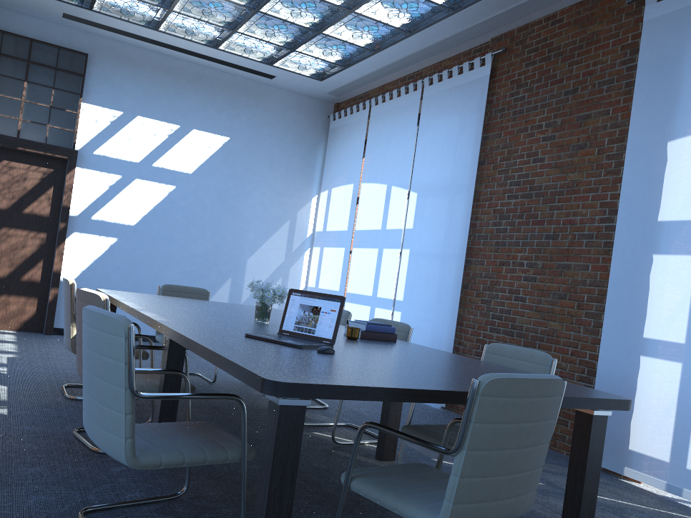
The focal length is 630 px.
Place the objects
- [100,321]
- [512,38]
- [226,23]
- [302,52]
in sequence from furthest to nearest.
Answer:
[302,52]
[226,23]
[512,38]
[100,321]

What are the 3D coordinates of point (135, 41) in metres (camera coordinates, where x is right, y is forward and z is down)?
(-2.79, 8.53, -2.89)

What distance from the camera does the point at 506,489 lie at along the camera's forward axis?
2.24 metres

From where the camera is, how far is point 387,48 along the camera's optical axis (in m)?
7.60

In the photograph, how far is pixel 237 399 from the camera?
261 cm

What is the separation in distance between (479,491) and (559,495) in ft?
7.17

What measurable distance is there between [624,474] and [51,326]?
693 cm

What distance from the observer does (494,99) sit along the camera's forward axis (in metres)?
6.69

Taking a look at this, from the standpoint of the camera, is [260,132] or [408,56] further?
[260,132]

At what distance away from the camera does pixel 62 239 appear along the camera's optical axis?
27.1ft

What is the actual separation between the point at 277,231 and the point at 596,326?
5.63 m

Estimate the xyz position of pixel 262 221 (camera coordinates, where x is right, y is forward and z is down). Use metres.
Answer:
(-1.26, 9.63, -0.57)

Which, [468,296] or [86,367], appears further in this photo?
[468,296]

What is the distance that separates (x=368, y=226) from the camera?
8506 mm

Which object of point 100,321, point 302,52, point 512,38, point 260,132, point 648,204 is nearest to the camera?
point 100,321

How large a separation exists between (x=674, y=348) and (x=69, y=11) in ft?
24.7

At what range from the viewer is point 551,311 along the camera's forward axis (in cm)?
557

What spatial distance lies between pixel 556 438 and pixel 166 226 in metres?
5.98

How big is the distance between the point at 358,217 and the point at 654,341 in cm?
484

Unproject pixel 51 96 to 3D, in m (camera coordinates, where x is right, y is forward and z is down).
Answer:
(-3.77, 8.21, -2.08)

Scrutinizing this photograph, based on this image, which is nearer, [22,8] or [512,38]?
[512,38]

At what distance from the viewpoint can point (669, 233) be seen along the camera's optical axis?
461 cm

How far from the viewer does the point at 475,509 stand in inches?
84.9
